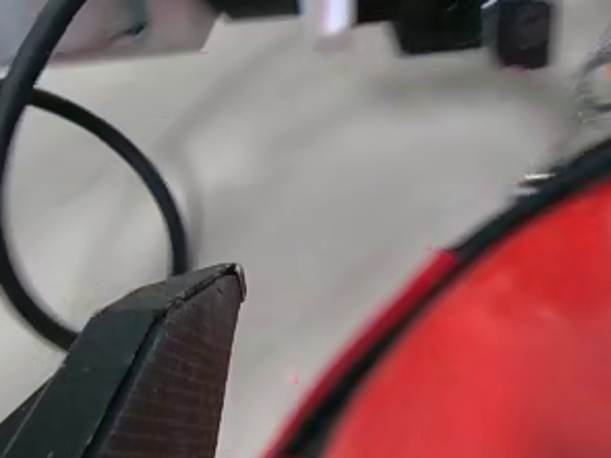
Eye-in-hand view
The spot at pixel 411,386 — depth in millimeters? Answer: 174 mm
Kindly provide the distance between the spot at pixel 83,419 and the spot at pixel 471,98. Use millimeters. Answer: 186 mm
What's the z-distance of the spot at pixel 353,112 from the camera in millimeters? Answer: 253 mm
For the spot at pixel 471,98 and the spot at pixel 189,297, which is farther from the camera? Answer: The spot at pixel 471,98
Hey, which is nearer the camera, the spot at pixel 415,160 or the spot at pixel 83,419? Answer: The spot at pixel 83,419
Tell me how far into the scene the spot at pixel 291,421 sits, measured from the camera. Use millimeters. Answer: 182 mm
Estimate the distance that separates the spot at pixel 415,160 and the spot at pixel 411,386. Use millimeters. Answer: 75 mm
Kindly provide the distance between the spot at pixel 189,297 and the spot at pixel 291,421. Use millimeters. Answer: 100 mm
